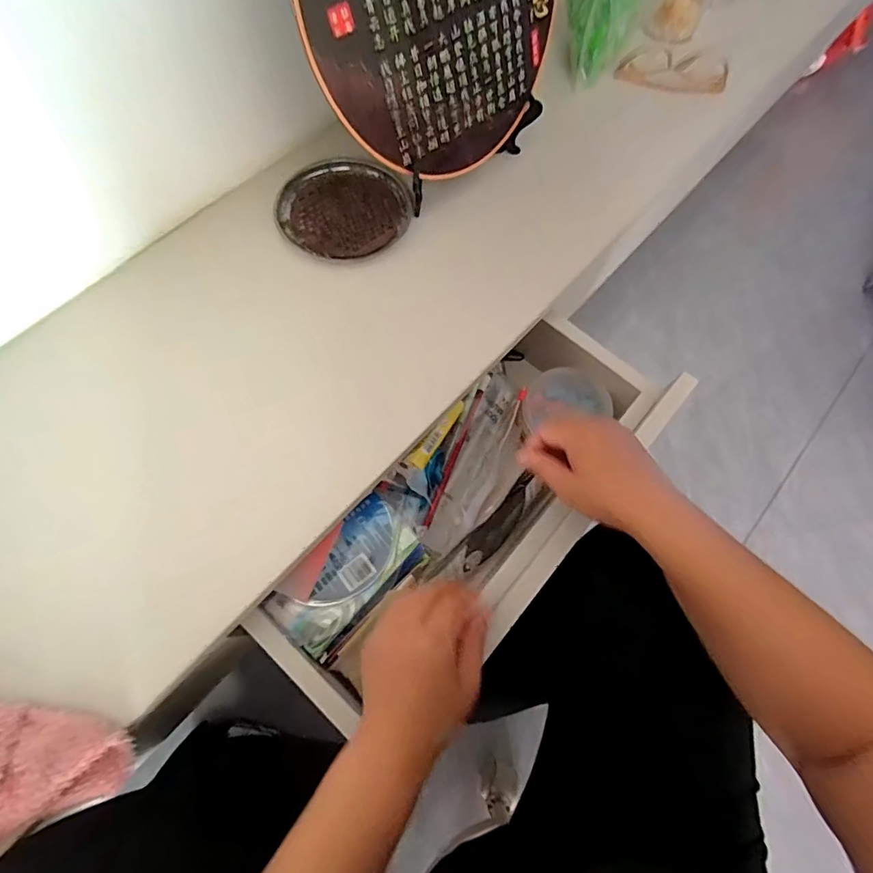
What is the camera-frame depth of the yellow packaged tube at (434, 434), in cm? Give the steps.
Edge pixels: (464, 401), (407, 467)
Real size across the view ≈ 9.6 cm
Size in pixels = √((464 − 407)² + (467 − 401)²) = 87 px
Focal length ≈ 470 px
Distance from the camera = focal length × real size ÷ size in pixels = 470 × 9.6 ÷ 87 = 51.9 cm
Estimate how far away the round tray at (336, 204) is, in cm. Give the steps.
Edge pixels: (274, 209), (414, 209)
Real size across the view ≈ 15.8 cm
Size in pixels = 414 − 274 = 140 px
Distance from the camera = focal length × real size ÷ size in pixels = 470 × 15.8 ÷ 140 = 53.0 cm
